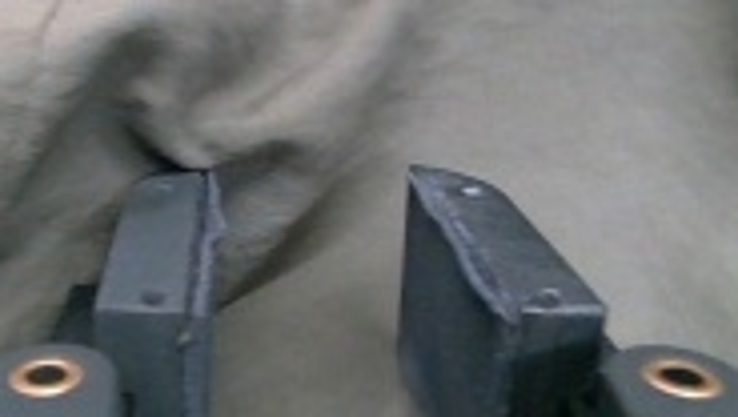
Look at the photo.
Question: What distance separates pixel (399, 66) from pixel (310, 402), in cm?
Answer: It comes to 6.9 cm.

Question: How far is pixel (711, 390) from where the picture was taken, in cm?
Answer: I'd estimate 7.5 cm.

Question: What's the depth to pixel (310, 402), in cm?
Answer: Pixel (310, 402) sits about 12.8 cm away.

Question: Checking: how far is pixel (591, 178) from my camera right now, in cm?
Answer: It's roughly 17.2 cm from the lens.

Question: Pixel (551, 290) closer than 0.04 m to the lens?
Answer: No.

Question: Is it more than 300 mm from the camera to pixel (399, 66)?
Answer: No.

